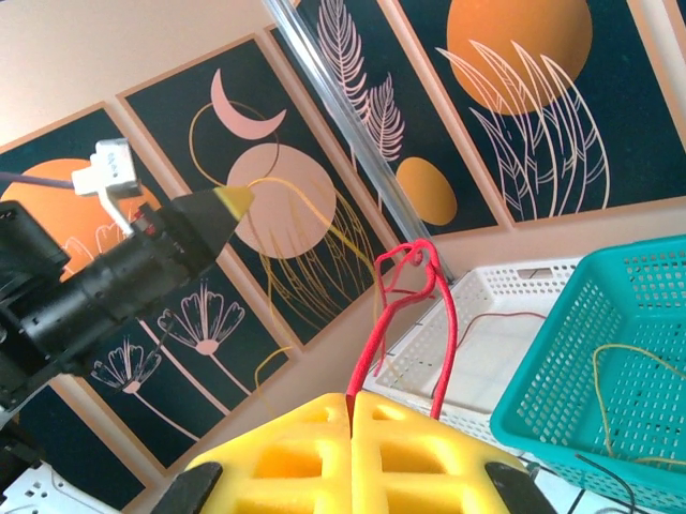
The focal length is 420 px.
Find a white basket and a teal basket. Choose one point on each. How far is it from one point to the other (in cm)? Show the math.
White basket: at (491, 352), depth ≈ 71.8 cm
Teal basket: at (623, 297), depth ≈ 59.8 cm
Difference in the image plane ≈ 18.0 cm
Depth difference = 71.8 - 59.8 = 12.0 cm
Total distance = √(difference in the image plane² + depth difference²) = √(18.0² + 12.0²) = 21.6 cm
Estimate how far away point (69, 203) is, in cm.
73.4
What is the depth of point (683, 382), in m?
0.476
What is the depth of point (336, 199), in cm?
99.0
